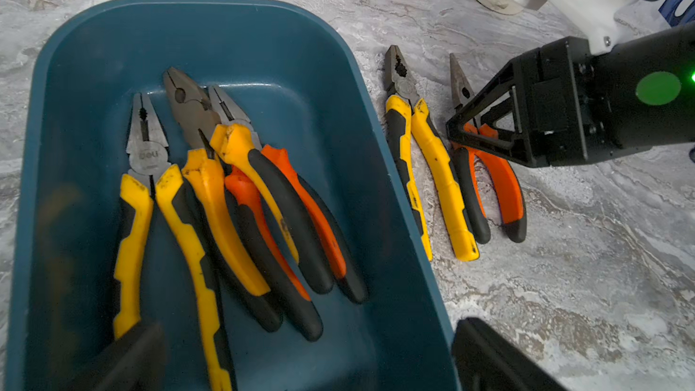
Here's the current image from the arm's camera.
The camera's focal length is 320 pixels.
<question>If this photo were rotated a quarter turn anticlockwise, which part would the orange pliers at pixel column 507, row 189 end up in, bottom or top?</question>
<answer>top</answer>
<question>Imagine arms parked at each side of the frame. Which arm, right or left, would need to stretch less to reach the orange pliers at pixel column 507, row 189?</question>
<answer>right</answer>
